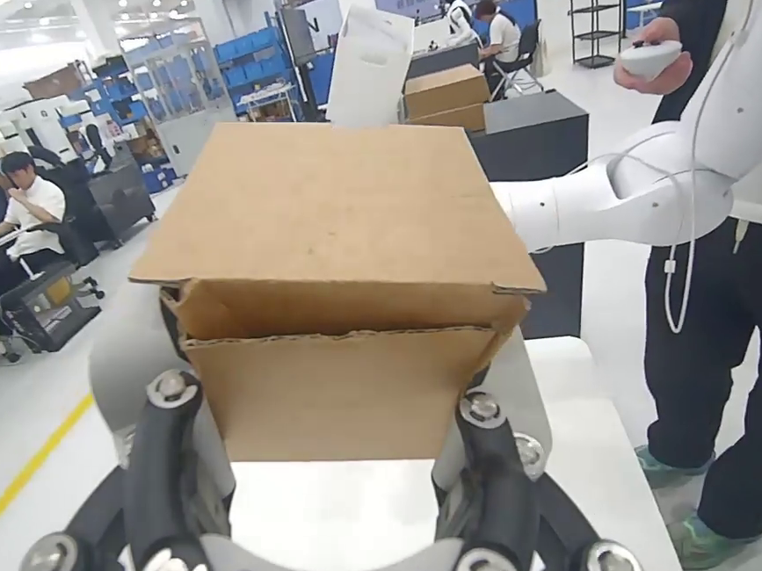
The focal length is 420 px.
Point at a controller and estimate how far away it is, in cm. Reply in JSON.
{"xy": [644, 60], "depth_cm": 53.9}
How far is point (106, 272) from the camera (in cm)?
373.5
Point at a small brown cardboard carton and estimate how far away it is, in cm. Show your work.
Location: (339, 278)
Opposite edges: (161, 291), (532, 291)
Apparent size = 532 − 161 = 371 px
Physical size ≈ 7.5 cm
Depth = focal length × physical size ÷ apparent size = 420 × 7.5 ÷ 371 = 8.5 cm
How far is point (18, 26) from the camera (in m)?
5.83
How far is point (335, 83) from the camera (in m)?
1.14
